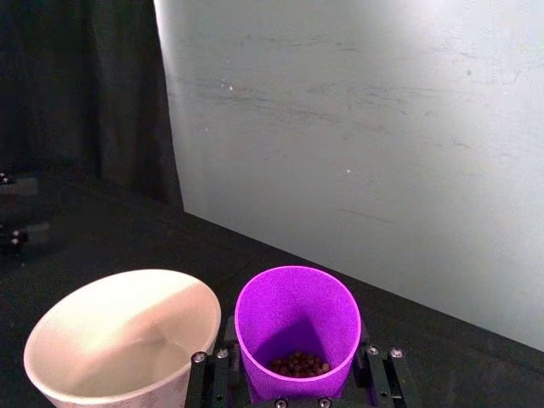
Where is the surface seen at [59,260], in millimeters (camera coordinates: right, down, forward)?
(-291, 77, 457)

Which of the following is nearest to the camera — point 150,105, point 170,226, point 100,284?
point 100,284

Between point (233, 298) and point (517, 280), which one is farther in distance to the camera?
point (517, 280)

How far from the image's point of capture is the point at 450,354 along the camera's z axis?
330mm

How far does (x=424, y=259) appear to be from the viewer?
68.1 centimetres

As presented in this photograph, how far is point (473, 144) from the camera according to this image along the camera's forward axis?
56.6 cm

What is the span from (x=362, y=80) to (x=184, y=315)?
53.4cm

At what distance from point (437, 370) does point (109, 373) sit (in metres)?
0.295

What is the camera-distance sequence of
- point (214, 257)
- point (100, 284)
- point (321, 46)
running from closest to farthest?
1. point (100, 284)
2. point (214, 257)
3. point (321, 46)

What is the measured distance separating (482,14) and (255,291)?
1.908ft

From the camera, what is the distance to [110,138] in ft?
2.758

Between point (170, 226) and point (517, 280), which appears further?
point (517, 280)

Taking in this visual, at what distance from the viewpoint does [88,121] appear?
0.800 meters

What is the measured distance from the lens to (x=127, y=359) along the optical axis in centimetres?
29.3

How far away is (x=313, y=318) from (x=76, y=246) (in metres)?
0.445

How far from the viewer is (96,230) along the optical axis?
0.525 m

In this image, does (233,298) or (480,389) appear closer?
(480,389)

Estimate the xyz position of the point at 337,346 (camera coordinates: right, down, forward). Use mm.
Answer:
(32, 67, 158)

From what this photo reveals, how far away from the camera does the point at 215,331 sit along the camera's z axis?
24.8 cm

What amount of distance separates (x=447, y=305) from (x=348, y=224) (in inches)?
10.22

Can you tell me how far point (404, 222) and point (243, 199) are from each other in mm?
415

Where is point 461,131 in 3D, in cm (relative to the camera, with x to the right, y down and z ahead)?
(32.7, -12.5, 57.0)

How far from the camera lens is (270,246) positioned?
491 millimetres
